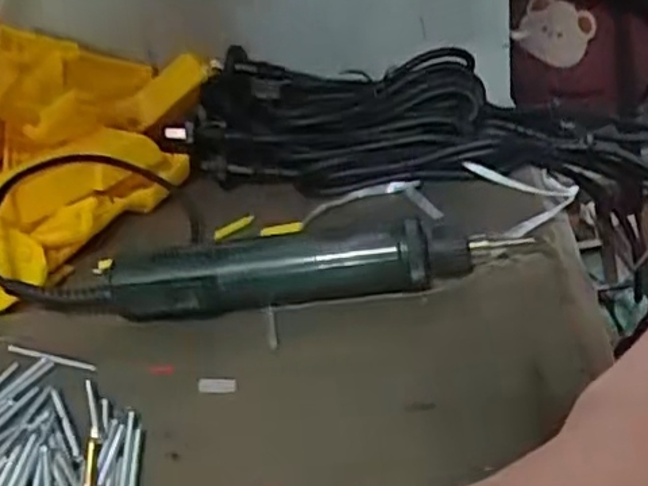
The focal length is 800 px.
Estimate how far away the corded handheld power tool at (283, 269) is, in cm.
47.2
